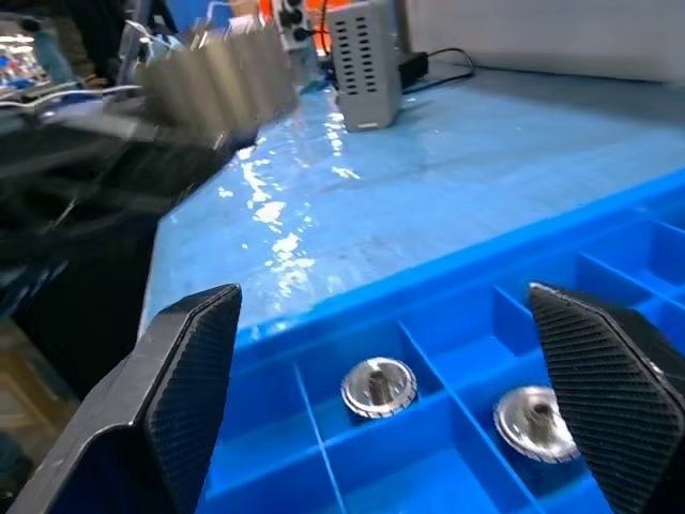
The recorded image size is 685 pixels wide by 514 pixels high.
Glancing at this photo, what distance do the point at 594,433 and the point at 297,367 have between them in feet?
0.44

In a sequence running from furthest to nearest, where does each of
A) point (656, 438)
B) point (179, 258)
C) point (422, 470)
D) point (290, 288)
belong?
point (179, 258), point (290, 288), point (422, 470), point (656, 438)

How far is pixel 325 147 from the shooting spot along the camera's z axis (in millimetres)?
619

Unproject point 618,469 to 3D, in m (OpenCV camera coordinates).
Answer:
(0.048, 0.036, 0.072)

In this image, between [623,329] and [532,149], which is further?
[532,149]

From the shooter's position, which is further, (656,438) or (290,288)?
(290,288)

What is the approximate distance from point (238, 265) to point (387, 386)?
0.735 feet

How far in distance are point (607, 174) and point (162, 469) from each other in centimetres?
42.2

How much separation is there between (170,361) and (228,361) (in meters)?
0.03

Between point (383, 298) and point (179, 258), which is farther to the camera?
point (179, 258)

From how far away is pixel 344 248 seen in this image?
36.0 centimetres

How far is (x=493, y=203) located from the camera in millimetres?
371

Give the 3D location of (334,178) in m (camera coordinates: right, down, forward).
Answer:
(-0.004, -0.097, 0.506)

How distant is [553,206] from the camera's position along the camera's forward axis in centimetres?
34.5

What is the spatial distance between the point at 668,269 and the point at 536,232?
79mm

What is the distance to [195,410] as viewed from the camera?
0.238 feet

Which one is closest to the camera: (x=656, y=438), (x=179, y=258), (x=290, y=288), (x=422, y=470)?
(x=656, y=438)

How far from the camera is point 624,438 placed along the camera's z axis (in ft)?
0.23

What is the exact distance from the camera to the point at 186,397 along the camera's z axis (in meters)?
0.07

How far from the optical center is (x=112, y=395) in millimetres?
62

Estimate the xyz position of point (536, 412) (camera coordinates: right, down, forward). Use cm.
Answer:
(7.9, 6.1, 16.6)

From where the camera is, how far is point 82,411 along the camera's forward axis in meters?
0.06

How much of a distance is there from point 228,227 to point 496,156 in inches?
11.82
